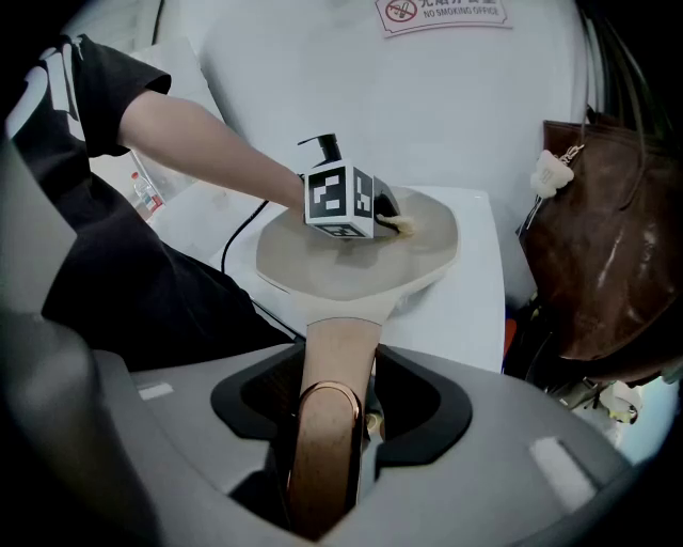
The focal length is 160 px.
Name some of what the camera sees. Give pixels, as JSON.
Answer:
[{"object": "beige pan", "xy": [352, 269]}]

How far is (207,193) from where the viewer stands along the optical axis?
43.0 centimetres

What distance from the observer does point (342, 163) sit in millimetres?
152

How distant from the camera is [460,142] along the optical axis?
24.6 centimetres

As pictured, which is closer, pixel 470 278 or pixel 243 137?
pixel 470 278

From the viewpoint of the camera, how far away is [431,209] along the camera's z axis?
0.253 m

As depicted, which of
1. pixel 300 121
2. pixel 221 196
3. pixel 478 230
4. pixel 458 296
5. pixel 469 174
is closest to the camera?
pixel 458 296

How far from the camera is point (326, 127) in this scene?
1.221 ft

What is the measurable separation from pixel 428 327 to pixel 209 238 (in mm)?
664

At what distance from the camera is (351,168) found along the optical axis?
14.9 cm

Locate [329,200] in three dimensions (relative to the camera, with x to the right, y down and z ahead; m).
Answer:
(-0.014, -0.077, 0.171)

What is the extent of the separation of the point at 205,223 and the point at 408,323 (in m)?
0.654

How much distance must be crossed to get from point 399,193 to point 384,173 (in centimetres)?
15.9

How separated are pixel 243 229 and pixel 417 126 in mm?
622

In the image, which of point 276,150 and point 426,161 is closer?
point 426,161

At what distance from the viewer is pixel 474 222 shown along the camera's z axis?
234 millimetres

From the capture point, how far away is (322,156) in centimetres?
45.0

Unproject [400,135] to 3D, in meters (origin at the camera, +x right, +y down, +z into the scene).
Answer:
(0.139, -0.318, 0.305)
